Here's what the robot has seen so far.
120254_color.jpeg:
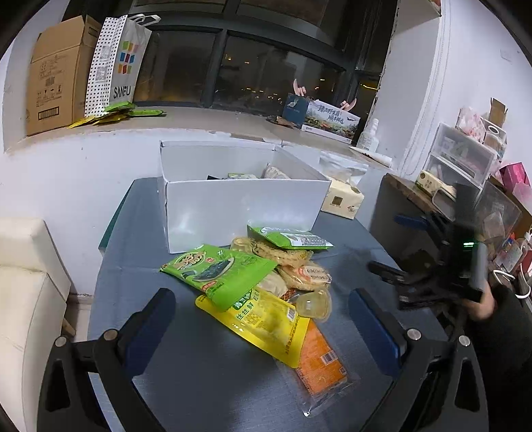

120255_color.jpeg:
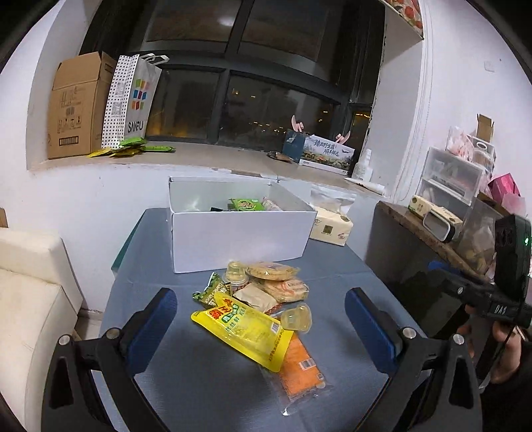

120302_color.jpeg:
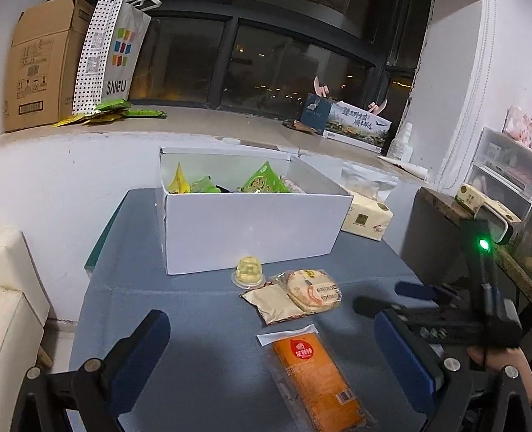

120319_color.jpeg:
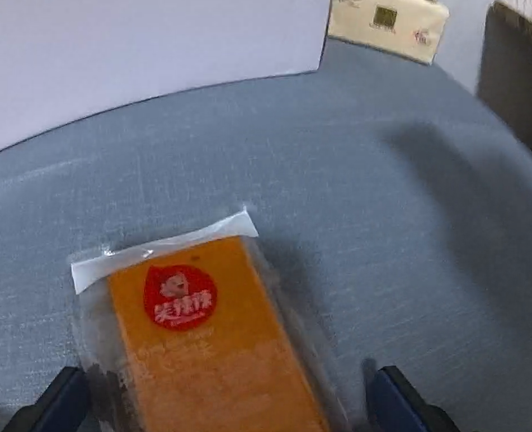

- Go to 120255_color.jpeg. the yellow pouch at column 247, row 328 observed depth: 0.239 m
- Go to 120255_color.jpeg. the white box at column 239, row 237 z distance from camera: 0.357 m
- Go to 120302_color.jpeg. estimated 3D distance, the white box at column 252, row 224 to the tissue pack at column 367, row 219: 0.297 m
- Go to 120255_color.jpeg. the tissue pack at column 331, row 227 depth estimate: 0.536 m
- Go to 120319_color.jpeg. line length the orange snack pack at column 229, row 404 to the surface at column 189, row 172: 0.118 m
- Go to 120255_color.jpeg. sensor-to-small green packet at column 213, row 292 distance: 0.281 m
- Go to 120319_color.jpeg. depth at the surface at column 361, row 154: 0.201 m
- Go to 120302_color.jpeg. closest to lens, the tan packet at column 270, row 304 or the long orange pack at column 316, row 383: the long orange pack
